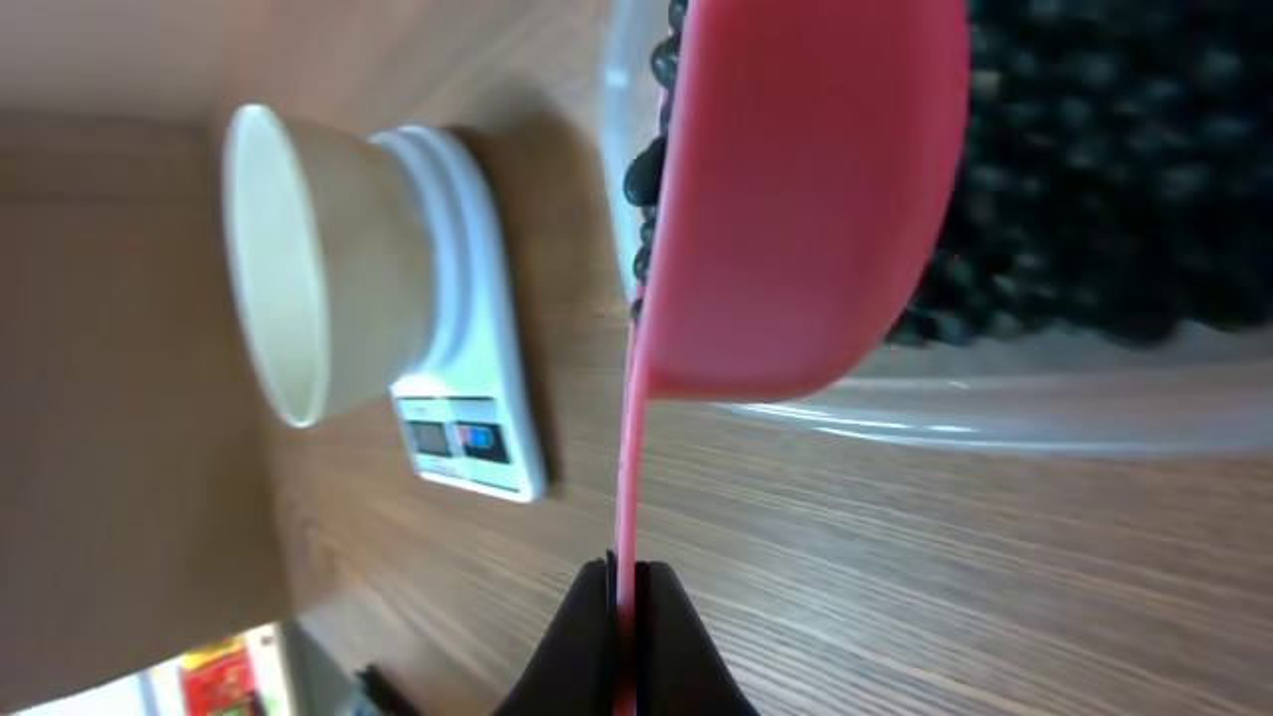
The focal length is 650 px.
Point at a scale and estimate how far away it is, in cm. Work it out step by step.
Position in the image: (462, 406)
Edge pixels: (412, 128), (479, 492)
Apparent span = sqrt((479 - 412)^2 + (492 - 128)^2) = 370 px
Physical span: about 21.3 cm
Distance = focal length * physical span / apparent span = 650 * 21.3 / 370 = 37.4 cm
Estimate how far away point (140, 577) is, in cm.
91.7
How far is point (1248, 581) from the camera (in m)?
0.143
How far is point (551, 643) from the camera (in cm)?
6.8
